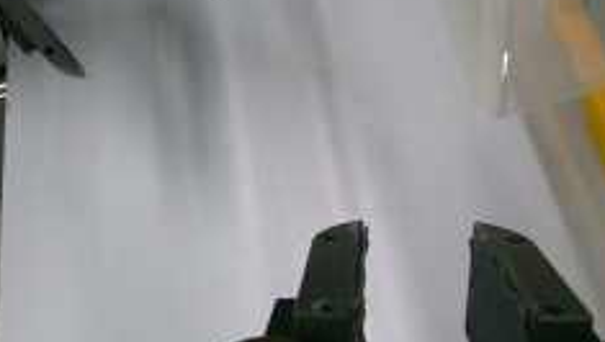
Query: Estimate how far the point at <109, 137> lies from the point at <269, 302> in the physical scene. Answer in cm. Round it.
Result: 15 centimetres
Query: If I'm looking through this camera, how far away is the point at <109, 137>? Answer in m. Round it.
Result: 0.35 metres
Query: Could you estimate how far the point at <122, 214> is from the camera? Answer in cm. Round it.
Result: 32 centimetres
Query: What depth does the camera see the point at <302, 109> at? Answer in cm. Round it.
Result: 33 centimetres
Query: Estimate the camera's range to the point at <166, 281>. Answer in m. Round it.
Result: 0.29 metres
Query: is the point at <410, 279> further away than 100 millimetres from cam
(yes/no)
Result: yes
